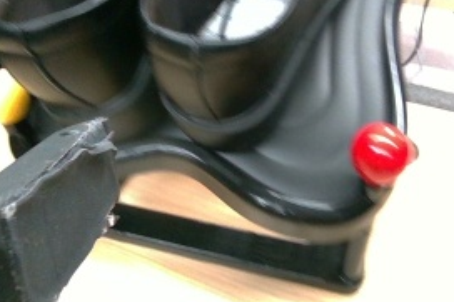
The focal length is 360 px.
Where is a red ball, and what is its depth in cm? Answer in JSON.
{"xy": [379, 152], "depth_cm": 18.5}
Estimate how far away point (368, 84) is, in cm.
21.7
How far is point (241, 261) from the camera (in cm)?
27.9
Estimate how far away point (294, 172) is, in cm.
21.0
